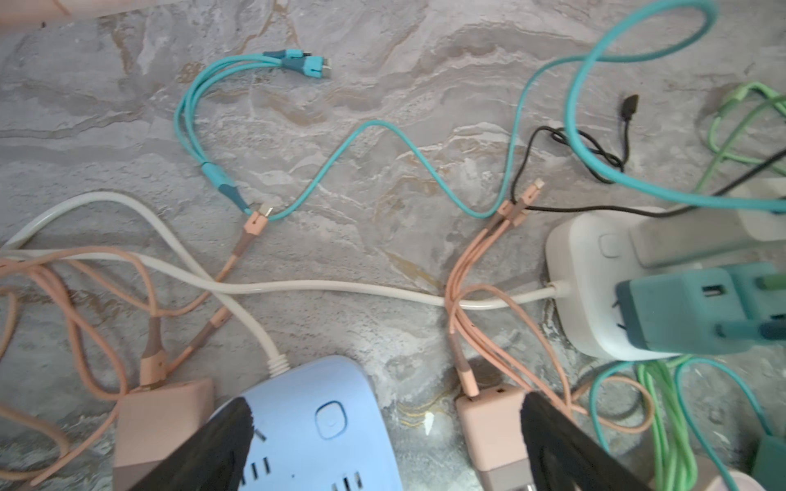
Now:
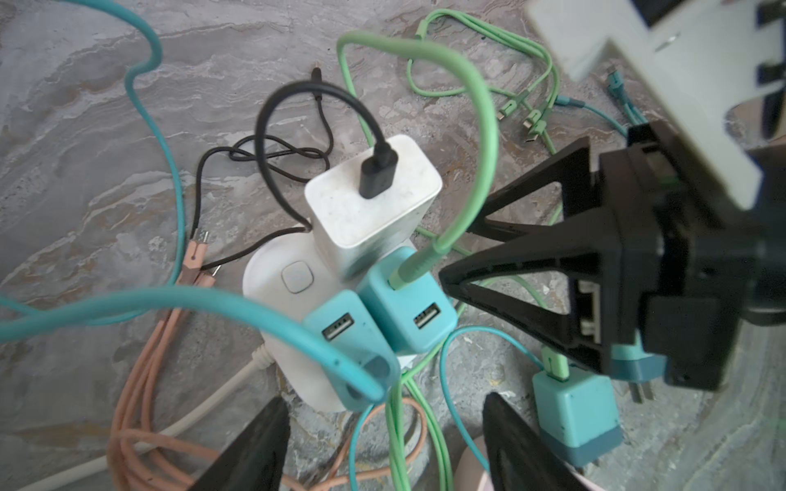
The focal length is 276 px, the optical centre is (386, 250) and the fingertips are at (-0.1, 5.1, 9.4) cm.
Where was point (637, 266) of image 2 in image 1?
out of view
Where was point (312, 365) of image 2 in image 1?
[606, 314]
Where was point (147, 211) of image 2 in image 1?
[486, 150]
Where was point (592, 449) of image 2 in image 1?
out of view
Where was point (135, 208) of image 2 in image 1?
[479, 145]
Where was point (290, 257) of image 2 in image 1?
[608, 229]
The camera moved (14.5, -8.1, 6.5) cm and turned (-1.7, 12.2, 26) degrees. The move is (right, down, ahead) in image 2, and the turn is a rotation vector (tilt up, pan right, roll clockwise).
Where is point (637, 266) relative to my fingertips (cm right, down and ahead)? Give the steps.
In image 1: out of view, so can't triangulate
Depth ≈ 8.6 cm
Right of the camera = (x - centre x) × depth / focal length = (637 - 386) × 8.6 / 276 = 7.8 cm
Down from the camera = (y - centre y) × depth / focal length = (266 - 250) × 8.6 / 276 = 0.5 cm
From the fingertips = (right, down, depth) - fingertips = (7.8, 0.5, 8.6) - (-0.1, 5.1, 9.4) = (7.9, -4.6, -0.8) cm
Between the fingers? no
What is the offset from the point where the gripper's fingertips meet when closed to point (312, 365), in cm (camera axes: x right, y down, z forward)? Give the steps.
In image 1: (606, 314)
Lens distortion: small
Without the rotation = (606, 314) rotated by (1.7, -12.2, -26) degrees = (527, 221)
Parallax in x = 527 - 312 = 215 px
Pixels from centre = 527 - 386 = 141 px
Depth = (focal length × move right - pixels from centre × move ahead) / parallax = (276 × 14.5 - 141 × 6.5) / 215 = (4002 - 916.5) / 215 = 3085.5 / 215 = 14.4 cm
Right of the camera ≈ -3.8 cm
Down from the camera ≈ 5.6 cm
From the fingertips = (right, down, depth) - fingertips = (-3.8, 5.6, 14.4) - (-0.1, 5.1, 9.4) = (-3.7, 0.5, 5.0) cm
Between the fingers? no
